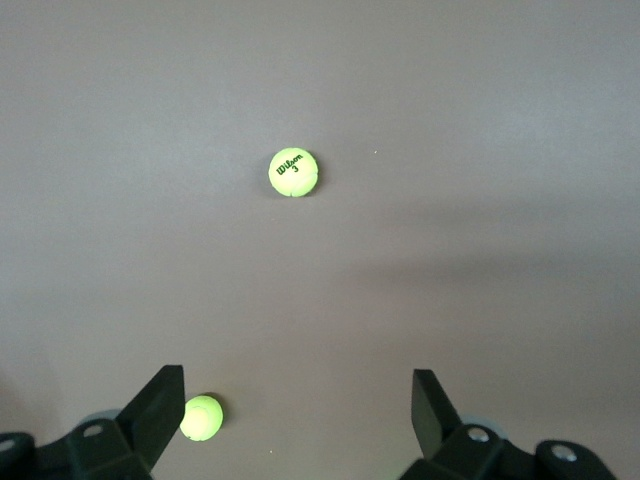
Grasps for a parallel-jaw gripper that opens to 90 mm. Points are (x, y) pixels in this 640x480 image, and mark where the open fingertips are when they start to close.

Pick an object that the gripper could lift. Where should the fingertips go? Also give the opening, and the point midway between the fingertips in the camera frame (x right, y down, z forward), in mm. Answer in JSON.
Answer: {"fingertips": [[292, 202], [296, 141]], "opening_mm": 86, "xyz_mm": [-40, -102, 550]}

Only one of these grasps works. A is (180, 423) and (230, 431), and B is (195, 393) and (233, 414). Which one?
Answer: A

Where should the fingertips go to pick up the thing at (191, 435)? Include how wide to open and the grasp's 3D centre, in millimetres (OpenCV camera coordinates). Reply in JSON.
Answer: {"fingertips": [[188, 407], [227, 426]], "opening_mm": 70, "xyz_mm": [-187, 280, 624]}

